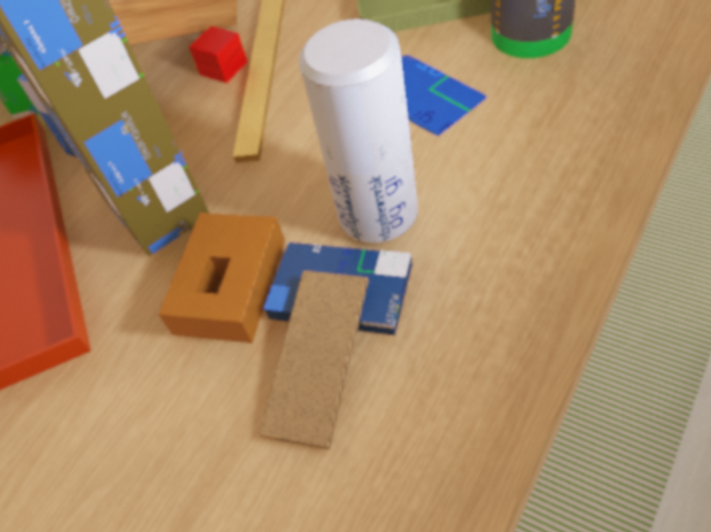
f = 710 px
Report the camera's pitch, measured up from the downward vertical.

38 deg

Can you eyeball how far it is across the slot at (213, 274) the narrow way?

0.015m

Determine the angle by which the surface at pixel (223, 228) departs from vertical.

90 deg

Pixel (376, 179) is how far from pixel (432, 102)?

0.149m

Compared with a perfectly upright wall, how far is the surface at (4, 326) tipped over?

90 deg

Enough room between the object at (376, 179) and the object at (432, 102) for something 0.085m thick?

No

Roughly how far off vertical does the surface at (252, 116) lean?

90 deg

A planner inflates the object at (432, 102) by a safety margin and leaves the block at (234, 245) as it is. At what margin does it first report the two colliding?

0.134m

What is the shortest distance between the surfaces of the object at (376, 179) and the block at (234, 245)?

0.038m

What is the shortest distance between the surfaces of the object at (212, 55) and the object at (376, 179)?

0.176m

